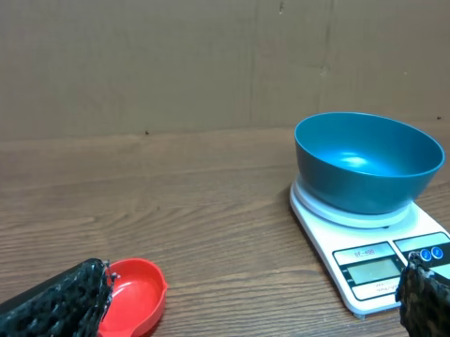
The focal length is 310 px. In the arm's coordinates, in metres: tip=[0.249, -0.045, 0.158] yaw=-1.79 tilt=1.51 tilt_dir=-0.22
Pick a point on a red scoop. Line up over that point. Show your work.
Red scoop: at (132, 295)
Spot straight below the gripper: below the image
Offset right in the image ≈ -0.102 m
Offset up in the image ≈ 0.112 m
Image right, in the arm's axes = (cos(yaw), sin(yaw)) = (cos(-1.79), sin(-1.79)) = (-0.217, -0.976)
Image up, in the arm's axes = (-sin(yaw), cos(yaw)) = (0.976, -0.217)
Move = offset right × image right + offset up × image up = -0.102 × (-0.217, -0.976) + 0.112 × (0.976, -0.217) = (0.131, 0.075) m
Target = tip + move = (0.249, -0.045) + (0.131, 0.075) = (0.380, 0.030) m
Length of the move = √(0.131² + 0.075²) = 0.151 m
Lined up before the move (within 0.02 m)? 0.151 ≥ 0.02, so no
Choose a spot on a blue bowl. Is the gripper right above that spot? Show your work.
Blue bowl: at (368, 162)
Spot straight below the gripper: below the image
Offset right in the image ≈ 0.159 m
Offset up in the image ≈ 0.306 m
Image right, in the arm's axes = (cos(yaw), sin(yaw)) = (cos(-1.79), sin(-1.79)) = (-0.217, -0.976)
Image up, in the arm's axes = (-sin(yaw), cos(yaw)) = (0.976, -0.217)
Move = offset right × image right + offset up × image up = 0.159 × (-0.217, -0.976) + 0.306 × (0.976, -0.217) = (0.264, -0.222) m
Target = tip + move = (0.249, -0.045) + (0.264, -0.222) = (0.513, -0.267) m
Length of the move = √(0.264² + (-0.222)²) = 0.345 m
Lined up (within 0.02 m)? 0.345 ≥ 0.02, so no
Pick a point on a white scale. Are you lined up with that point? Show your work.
White scale: at (383, 253)
Spot straight below the gripper: below the image
Offset right in the image ≈ 0.137 m
Offset up in the image ≈ 0.162 m
Image right, in the arm's axes = (cos(yaw), sin(yaw)) = (cos(-1.79), sin(-1.79)) = (-0.217, -0.976)
Image up, in the arm's axes = (-sin(yaw), cos(yaw)) = (0.976, -0.217)
Move = offset right × image right + offset up × image up = 0.137 × (-0.217, -0.976) + 0.162 × (0.976, -0.217) = (0.128, -0.169) m
Target = tip + move = (0.249, -0.045) + (0.128, -0.169) = (0.377, -0.214) m
Length of the move = √(0.128² + (-0.169)²) = 0.212 m
Lined up (within 0.02 m)? 0.212 ≥ 0.02, so no
